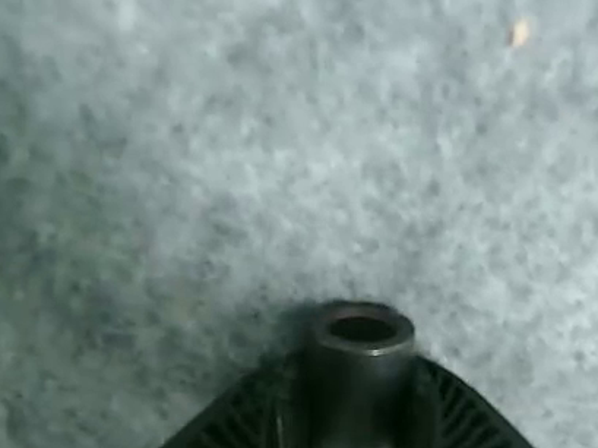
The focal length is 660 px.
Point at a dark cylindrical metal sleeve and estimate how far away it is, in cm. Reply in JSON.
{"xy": [360, 353], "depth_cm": 10.2}
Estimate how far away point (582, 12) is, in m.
0.094
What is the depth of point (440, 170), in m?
0.104
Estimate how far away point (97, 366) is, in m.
0.121
